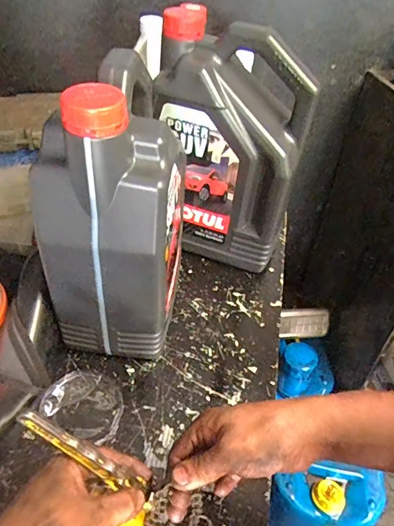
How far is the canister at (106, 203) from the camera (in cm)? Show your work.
Edges: (116, 48), (104, 353)
Actual size ≈ 36.5 cm
Apparent size = sqrt((116 - 104)^2 + (353 - 48)^2) = 305 px
Focal length ≈ 420 px
Distance from the camera = focal length * actual size / apparent size = 420 * 36.5 / 305 = 50.3 cm
